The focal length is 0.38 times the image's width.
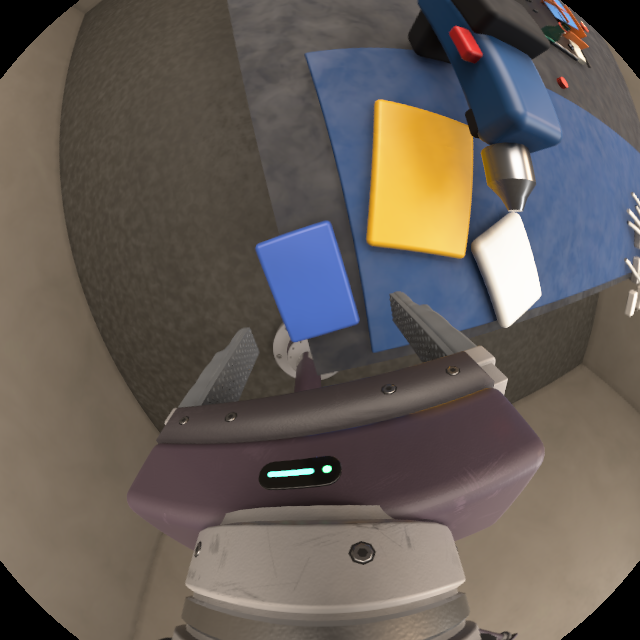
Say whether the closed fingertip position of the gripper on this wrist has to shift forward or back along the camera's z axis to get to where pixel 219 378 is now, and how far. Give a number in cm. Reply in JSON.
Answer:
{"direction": "back", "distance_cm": 6.4}

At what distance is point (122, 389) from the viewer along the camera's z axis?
3.973 ft

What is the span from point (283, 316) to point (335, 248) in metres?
0.100

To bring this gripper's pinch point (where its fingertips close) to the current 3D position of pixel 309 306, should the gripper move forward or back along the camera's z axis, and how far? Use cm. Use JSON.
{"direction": "forward", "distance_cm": 9.6}

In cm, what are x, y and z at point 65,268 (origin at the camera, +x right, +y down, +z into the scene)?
(-154.2, -31.2, 84.8)

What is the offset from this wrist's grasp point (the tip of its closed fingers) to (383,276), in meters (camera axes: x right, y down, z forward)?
(0.074, -0.055, 0.090)

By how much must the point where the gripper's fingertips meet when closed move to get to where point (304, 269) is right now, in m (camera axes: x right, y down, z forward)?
(-0.018, -0.060, 0.079)

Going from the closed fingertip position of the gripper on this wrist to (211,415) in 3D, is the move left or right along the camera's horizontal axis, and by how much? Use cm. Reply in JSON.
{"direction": "left", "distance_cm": 3.8}

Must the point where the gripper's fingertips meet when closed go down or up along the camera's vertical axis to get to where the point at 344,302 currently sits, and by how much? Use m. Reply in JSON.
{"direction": "up", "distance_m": 0.024}

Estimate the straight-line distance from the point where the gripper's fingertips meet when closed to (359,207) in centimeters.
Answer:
14.7

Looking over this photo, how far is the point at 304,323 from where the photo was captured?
289 millimetres

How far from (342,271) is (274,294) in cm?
8.2

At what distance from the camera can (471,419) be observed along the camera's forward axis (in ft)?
0.148

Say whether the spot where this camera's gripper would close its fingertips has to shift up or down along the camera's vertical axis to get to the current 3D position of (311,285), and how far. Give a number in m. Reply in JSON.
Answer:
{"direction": "up", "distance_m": 0.043}

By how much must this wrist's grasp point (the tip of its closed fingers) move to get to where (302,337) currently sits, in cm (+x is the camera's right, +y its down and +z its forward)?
(-2.3, 1.8, 11.1)

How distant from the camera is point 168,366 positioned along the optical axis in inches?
47.38

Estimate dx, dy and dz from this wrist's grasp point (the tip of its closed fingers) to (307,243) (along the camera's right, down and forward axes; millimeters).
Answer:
(-15, -87, 67)

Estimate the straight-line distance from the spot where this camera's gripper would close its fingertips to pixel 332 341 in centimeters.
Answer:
13.1

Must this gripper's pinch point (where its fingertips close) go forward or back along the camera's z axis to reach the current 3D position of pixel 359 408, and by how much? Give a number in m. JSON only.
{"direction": "back", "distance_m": 0.124}

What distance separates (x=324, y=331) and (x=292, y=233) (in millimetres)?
122
